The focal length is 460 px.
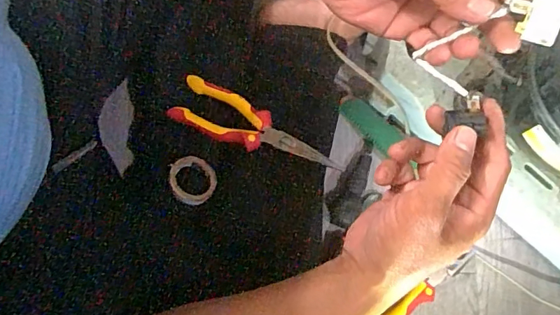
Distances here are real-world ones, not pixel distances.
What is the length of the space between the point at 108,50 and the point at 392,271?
0.386 m

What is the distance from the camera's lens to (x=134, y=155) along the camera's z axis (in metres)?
0.495

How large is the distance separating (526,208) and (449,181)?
0.950 feet

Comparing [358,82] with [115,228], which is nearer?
[115,228]

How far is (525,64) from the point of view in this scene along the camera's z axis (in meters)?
0.429

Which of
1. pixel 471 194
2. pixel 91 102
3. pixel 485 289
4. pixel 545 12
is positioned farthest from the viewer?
pixel 485 289

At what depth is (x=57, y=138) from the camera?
47.4 centimetres

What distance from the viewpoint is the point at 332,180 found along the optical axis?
1.905 ft

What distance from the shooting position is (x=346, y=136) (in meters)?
0.589

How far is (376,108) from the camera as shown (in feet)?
1.890

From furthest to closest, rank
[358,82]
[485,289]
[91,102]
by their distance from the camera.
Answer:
[358,82] > [485,289] > [91,102]

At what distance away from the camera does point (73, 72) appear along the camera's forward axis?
48.7 cm

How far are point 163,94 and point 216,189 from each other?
0.126 m

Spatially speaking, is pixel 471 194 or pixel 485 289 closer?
pixel 471 194

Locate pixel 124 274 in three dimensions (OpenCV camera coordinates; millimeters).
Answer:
(-146, 110, 430)

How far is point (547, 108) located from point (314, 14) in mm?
284

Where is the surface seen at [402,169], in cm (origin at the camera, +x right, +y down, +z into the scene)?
(9.3, 0.9, 34.5)

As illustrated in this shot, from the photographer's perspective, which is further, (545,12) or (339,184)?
(339,184)

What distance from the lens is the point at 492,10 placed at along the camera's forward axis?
288 millimetres

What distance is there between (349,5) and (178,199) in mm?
270

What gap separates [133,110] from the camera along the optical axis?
50.8cm

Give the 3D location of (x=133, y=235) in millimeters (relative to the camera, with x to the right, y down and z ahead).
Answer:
(-146, 78, 457)

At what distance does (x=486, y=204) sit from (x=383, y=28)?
5.69 inches
